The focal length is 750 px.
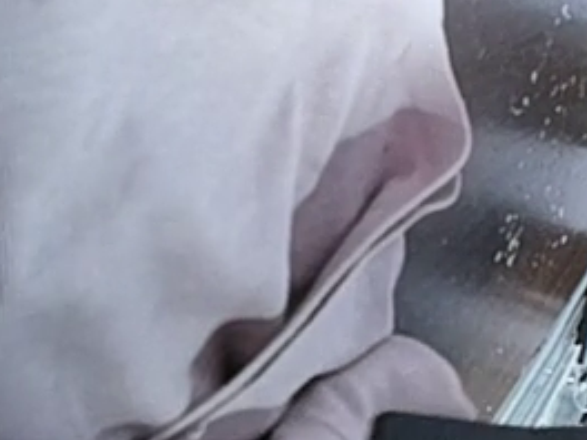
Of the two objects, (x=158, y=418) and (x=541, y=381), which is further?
(x=541, y=381)

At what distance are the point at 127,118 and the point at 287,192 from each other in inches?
1.09

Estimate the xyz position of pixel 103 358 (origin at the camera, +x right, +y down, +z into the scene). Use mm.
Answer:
(-20, 15, 78)

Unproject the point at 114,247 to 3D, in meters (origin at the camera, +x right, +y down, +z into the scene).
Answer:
(-0.018, 0.003, 0.075)

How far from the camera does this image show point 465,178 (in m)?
0.194

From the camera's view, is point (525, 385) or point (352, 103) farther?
point (525, 385)

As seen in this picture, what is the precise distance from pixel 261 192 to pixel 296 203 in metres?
0.017

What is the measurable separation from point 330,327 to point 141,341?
1.56 inches

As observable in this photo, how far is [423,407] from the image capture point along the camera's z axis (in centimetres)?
12.0

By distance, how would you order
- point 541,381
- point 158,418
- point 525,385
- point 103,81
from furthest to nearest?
point 541,381
point 525,385
point 158,418
point 103,81

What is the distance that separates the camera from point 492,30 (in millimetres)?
185

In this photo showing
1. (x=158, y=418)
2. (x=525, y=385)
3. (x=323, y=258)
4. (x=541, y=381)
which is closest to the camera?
(x=158, y=418)

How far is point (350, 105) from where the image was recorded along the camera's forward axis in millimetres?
103

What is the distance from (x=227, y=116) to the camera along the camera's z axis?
3.23 inches

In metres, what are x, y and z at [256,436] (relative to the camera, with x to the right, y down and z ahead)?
(-0.005, 0.031, 0.103)

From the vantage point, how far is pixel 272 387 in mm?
105

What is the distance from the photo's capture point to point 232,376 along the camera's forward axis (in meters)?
0.100

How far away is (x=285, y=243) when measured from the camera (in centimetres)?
9.6

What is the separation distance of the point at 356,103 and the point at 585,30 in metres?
0.226

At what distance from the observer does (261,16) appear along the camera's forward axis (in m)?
0.082

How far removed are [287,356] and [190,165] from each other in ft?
0.124

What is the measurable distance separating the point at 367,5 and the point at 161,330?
0.167ft

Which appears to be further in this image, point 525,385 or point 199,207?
point 525,385
